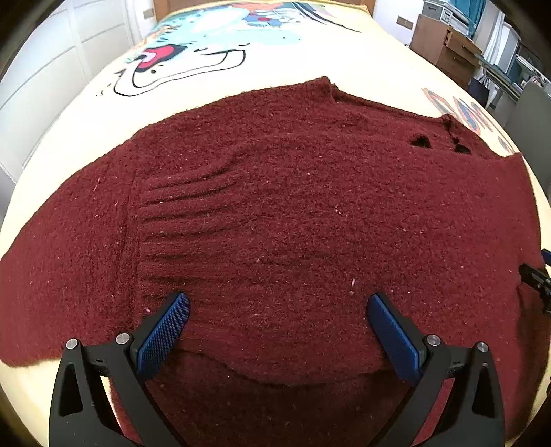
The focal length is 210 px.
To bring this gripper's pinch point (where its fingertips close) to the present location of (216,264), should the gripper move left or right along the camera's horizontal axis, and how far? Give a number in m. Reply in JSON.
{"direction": "left", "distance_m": 0.035}

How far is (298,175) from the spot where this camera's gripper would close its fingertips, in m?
0.073

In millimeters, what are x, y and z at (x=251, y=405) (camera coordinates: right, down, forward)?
(-15, 98, 91)

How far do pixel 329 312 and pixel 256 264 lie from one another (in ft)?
0.159

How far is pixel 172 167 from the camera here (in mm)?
137

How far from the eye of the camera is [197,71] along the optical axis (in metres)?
0.255

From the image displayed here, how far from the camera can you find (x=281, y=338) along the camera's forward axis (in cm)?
10.4

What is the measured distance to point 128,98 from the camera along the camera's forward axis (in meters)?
0.236

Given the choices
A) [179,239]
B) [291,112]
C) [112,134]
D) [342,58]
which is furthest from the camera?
[342,58]

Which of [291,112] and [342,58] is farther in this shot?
[342,58]

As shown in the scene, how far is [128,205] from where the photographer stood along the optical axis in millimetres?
130

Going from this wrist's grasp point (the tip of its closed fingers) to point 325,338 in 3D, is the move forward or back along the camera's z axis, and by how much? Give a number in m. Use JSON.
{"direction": "back", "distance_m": 0.027}

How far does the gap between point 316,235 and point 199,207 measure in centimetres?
7.3

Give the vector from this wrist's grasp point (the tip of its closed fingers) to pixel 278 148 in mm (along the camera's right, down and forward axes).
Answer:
(0, -93, 6)

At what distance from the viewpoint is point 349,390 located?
0.093 m

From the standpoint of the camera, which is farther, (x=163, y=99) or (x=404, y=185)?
(x=163, y=99)

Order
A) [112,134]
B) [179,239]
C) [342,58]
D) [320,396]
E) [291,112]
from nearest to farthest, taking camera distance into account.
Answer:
[320,396] < [179,239] < [291,112] < [112,134] < [342,58]

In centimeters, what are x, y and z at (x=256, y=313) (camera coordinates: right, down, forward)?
(-1.2, 4.4, 11.0)

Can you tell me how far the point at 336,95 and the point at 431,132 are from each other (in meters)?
0.109

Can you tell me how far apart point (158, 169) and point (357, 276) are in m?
0.157

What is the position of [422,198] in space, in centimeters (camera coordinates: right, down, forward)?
(10.5, -2.6, 12.8)

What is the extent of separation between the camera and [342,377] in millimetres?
94

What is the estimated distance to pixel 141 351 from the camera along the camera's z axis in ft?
0.198

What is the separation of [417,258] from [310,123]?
0.126 metres

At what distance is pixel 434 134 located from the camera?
16.2 centimetres

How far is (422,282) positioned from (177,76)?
415 millimetres

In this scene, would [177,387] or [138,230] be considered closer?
[177,387]
